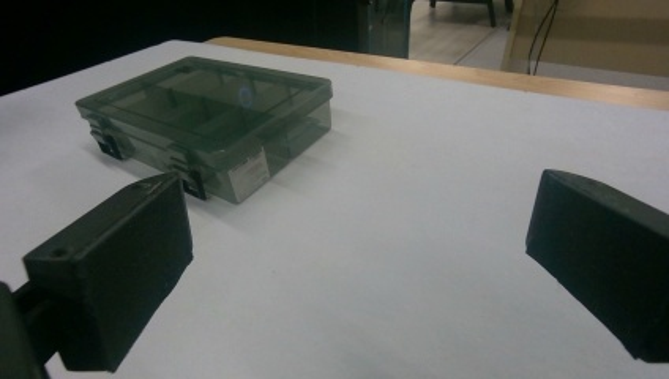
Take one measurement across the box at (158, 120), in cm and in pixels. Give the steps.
Real size ~ 20.7 cm
Opposite edges: (78, 108), (309, 145)
Size in the image = sqrt((309 - 78)**2 + (145 - 108)**2) = 234 px
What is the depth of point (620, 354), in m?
0.147
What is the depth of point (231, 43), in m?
0.650
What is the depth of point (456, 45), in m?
2.583
